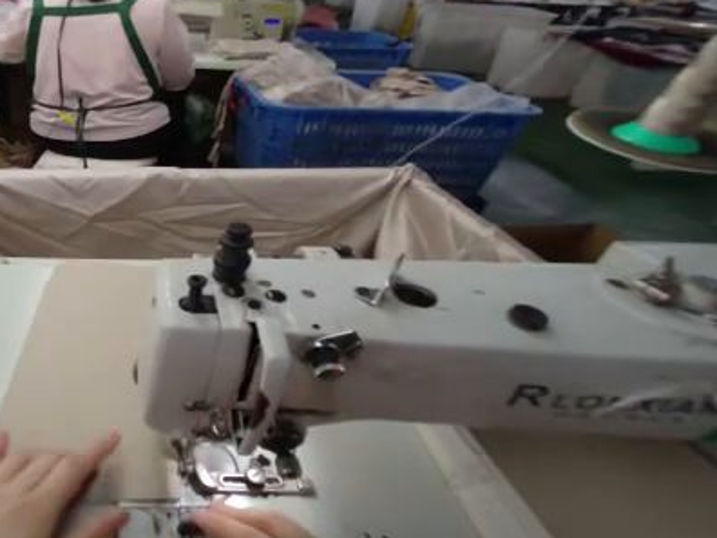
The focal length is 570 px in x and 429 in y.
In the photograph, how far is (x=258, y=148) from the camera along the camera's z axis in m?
1.507

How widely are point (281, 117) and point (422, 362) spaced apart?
1.196m

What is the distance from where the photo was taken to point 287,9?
65.29 inches

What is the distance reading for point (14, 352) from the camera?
46.0cm

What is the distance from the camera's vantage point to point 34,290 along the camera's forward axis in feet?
1.742

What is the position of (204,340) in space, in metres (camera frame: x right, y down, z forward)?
(-0.072, 0.047, 0.282)

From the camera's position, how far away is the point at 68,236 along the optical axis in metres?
0.915

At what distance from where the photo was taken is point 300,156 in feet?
4.796

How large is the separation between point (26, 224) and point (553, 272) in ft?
2.632

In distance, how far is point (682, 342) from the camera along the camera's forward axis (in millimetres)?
367

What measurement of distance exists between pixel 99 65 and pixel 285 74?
46.0cm

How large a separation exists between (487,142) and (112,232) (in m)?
1.056

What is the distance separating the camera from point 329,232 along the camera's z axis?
1.192 metres

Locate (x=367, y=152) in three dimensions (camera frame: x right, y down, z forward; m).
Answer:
(0.030, -0.387, 1.509)

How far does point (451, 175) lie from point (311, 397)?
1.476 m

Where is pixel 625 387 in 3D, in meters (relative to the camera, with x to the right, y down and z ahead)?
(0.120, 0.072, 0.364)

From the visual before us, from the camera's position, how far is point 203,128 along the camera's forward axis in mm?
1762
